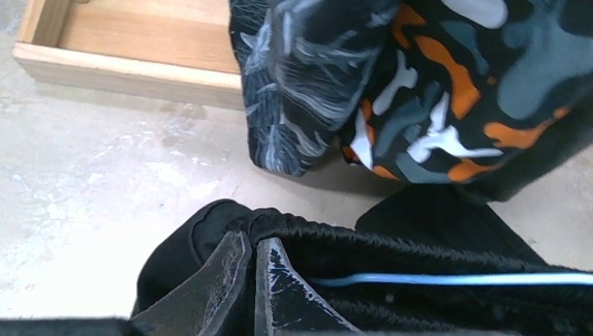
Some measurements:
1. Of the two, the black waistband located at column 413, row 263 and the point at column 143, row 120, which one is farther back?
The point at column 143, row 120
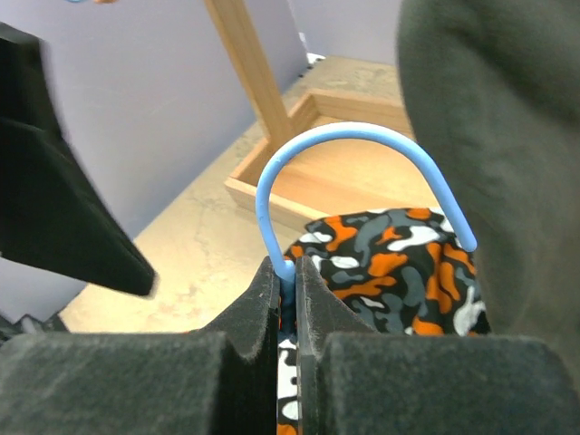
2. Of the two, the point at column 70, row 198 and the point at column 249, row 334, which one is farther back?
The point at column 70, row 198
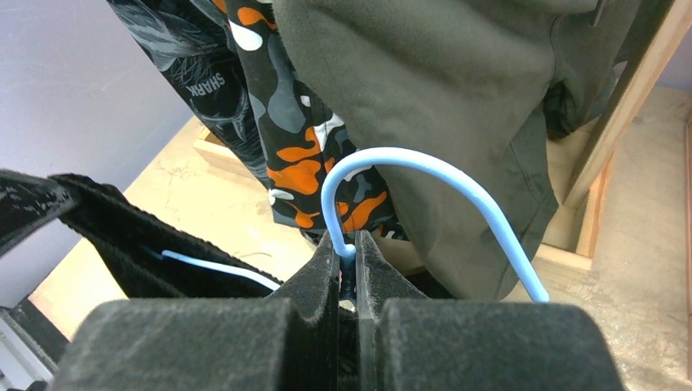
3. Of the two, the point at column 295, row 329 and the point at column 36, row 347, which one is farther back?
The point at column 36, row 347
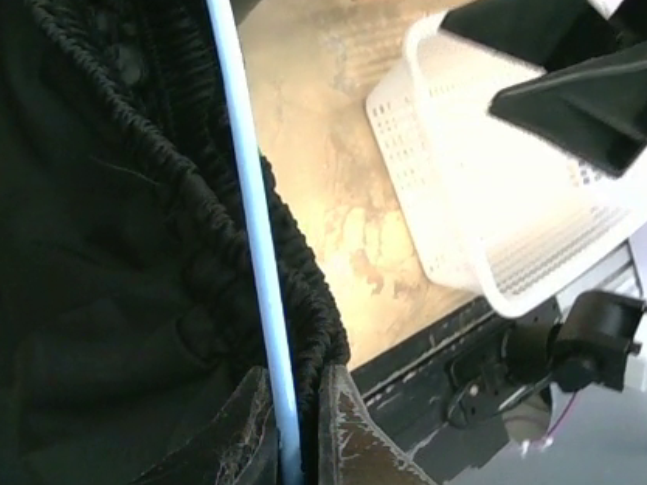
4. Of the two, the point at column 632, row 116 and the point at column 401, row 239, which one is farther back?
The point at column 401, row 239
